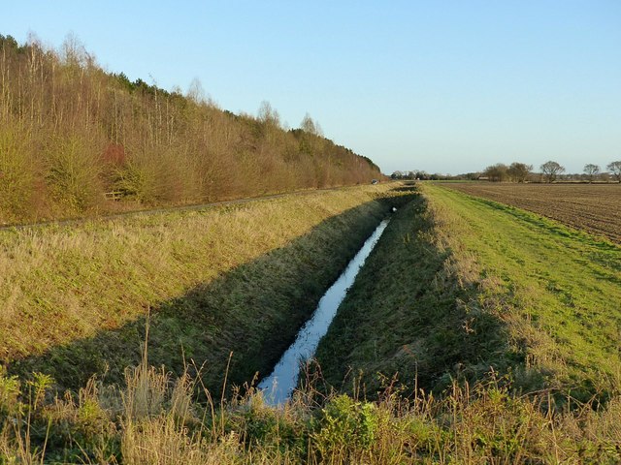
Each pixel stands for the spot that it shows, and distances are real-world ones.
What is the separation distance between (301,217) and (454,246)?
12969mm

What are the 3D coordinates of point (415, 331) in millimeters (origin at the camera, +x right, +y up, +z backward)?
(2567, -2425, -11352)

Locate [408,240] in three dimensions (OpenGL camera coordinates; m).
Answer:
(5.00, -0.42, -23.64)

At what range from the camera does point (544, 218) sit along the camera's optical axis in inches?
1524

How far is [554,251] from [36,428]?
2279cm

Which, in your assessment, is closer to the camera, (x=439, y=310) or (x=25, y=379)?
(x=25, y=379)

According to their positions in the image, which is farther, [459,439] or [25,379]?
[25,379]

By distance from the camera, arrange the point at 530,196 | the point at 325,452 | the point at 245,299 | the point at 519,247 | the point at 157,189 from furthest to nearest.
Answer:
the point at 530,196, the point at 157,189, the point at 519,247, the point at 245,299, the point at 325,452

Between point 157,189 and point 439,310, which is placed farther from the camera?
point 157,189

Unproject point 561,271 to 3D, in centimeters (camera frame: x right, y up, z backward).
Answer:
(937, -147, -1739)

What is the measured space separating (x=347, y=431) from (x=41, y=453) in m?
3.00

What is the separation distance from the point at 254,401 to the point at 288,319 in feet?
32.0

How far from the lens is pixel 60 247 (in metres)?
11.7

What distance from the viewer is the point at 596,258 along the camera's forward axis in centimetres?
2034

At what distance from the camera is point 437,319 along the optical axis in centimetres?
1148

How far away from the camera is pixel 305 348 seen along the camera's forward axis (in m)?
13.7

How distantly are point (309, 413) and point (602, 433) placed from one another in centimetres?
337

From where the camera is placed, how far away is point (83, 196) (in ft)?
81.7

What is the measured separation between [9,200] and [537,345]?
2148 cm

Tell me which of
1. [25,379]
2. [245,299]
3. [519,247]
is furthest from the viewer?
[519,247]

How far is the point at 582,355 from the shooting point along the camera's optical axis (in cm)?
870

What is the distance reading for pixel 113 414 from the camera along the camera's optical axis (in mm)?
5488

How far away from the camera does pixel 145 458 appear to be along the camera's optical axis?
4.14 m
